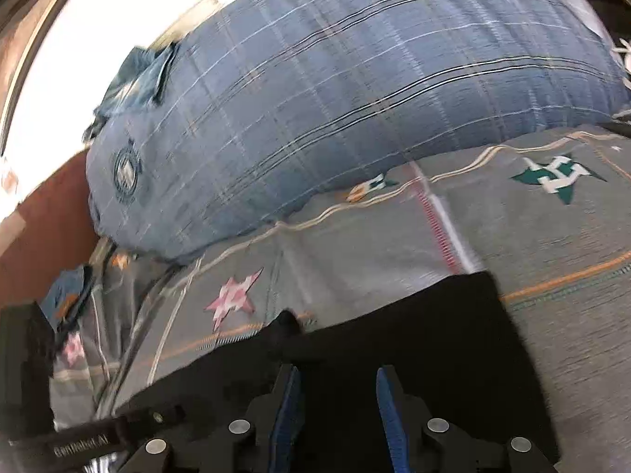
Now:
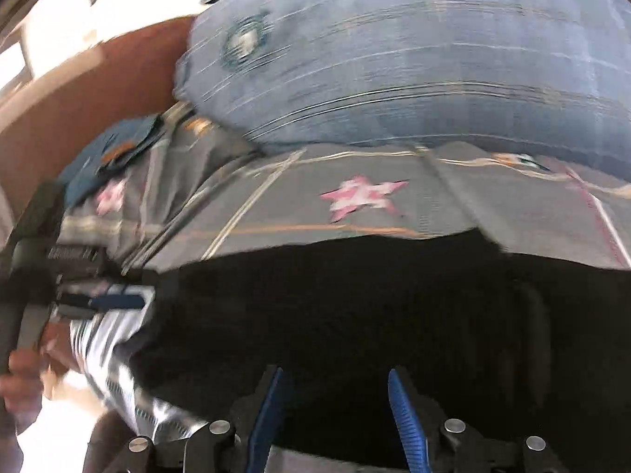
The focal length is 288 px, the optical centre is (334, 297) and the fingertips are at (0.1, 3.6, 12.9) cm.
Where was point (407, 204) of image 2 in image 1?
[258, 296]
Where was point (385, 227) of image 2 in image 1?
[241, 326]
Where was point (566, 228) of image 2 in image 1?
[400, 252]
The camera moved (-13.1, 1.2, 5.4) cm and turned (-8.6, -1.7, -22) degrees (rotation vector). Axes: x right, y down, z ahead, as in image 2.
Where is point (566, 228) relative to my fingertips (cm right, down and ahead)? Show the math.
In image 1: (400, 252)
Lens distortion: too large to triangulate
Estimated depth ≈ 18.6 cm
Right of the camera ≈ 20.4 cm
Down from the camera ≈ -6.0 cm
From the fingertips = (right, down, depth) − fingertips = (20.4, -6.0, 18.6) − (0.1, 3.6, 12.9) = (20.3, -9.6, 5.7) cm
Is that point where the fingertips would close? no
